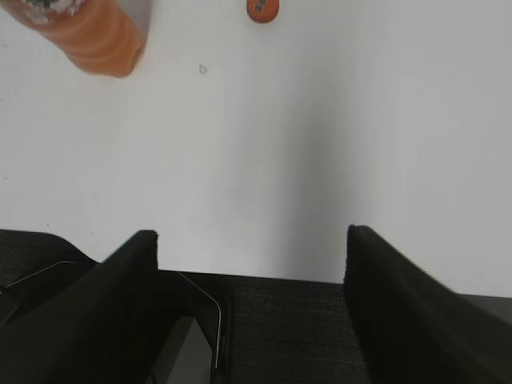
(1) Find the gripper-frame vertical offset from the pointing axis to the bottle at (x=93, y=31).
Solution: 5.3 cm up
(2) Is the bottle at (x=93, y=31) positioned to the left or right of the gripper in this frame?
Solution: left
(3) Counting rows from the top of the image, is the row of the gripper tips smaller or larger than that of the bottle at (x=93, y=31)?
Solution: larger
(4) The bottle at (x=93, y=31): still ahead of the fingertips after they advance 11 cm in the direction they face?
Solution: yes
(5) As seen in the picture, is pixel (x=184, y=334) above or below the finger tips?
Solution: below
